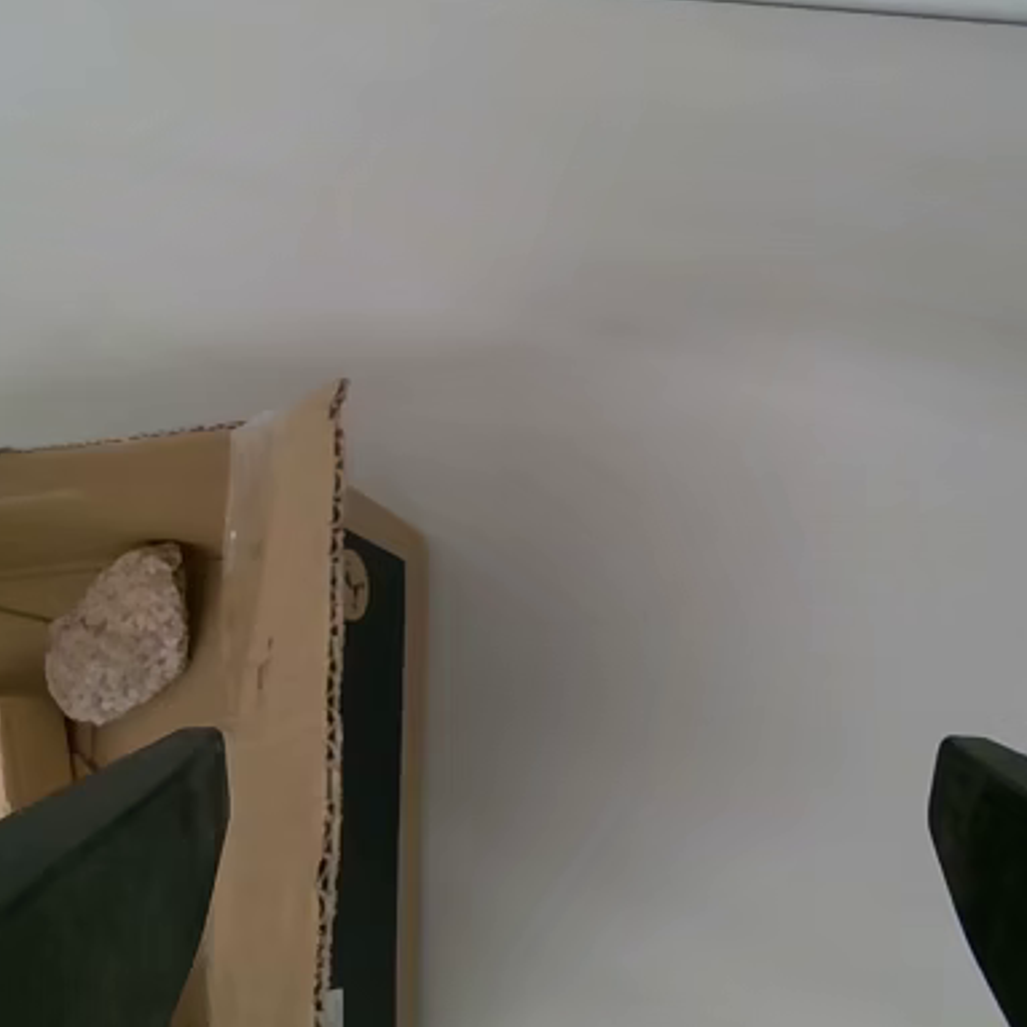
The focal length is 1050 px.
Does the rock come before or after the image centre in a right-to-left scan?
After

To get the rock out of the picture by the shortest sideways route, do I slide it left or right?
Left

